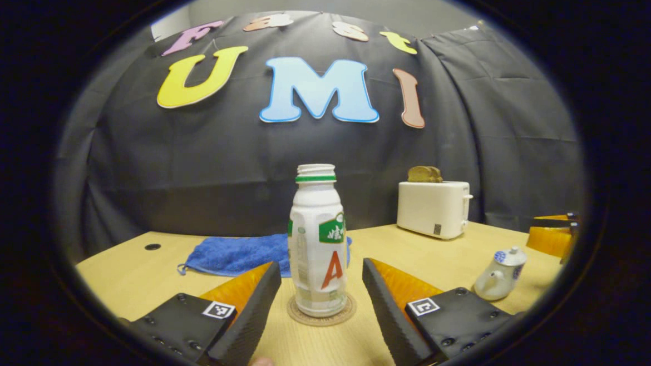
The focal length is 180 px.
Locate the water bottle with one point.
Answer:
[317,245]

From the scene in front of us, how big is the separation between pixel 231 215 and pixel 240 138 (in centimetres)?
25.6

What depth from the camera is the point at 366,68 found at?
549 millimetres

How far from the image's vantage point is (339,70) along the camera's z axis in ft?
1.685

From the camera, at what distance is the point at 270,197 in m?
0.492

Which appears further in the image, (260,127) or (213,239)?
(260,127)

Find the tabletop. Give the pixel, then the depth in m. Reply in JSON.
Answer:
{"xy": [438, 256], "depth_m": 0.314}

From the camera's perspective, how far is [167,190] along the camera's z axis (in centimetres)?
41.2

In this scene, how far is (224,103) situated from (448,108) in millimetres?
970

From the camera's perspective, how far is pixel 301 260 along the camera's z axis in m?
0.158

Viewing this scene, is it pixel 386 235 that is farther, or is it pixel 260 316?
pixel 386 235

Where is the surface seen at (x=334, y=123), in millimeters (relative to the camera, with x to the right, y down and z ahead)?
(27, -205, 518)

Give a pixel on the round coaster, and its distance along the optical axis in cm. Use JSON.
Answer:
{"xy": [321, 316], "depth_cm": 16.4}

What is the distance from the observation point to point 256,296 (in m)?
0.078

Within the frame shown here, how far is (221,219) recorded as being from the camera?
1.529ft

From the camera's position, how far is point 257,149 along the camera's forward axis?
0.473 meters

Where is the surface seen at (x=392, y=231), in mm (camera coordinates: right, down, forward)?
(218, 178, 536)

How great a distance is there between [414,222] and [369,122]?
388 millimetres

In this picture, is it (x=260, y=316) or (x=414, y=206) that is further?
(x=414, y=206)

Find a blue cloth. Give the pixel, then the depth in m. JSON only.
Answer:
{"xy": [238, 255], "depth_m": 0.302}

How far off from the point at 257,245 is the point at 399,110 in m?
0.681
